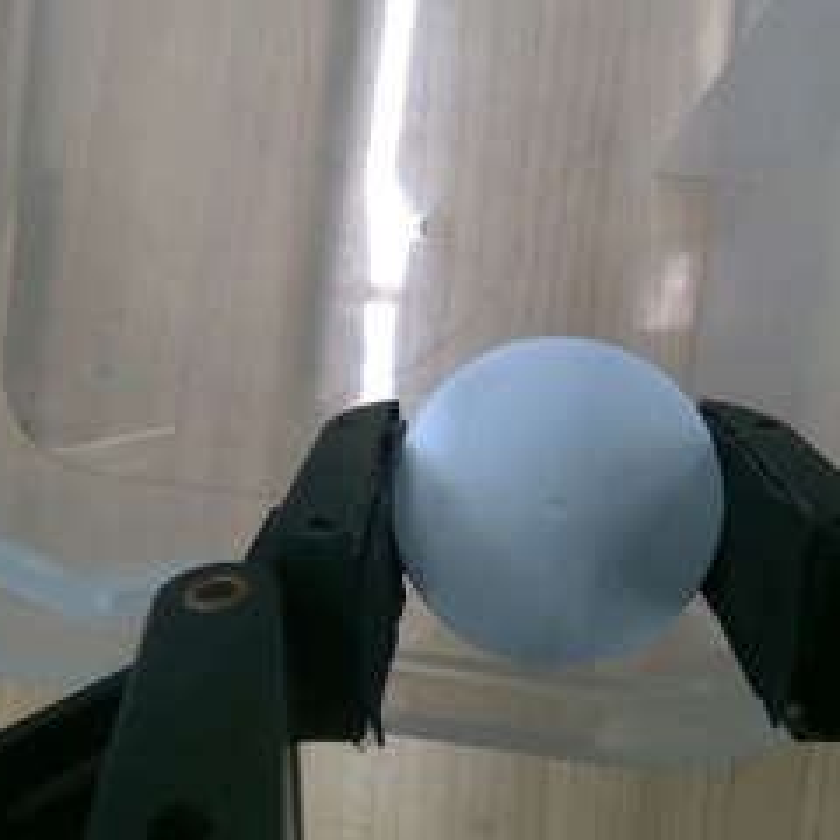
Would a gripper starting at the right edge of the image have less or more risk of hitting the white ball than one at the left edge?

more

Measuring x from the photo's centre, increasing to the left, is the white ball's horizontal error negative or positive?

negative

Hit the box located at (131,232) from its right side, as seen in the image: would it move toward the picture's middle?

no

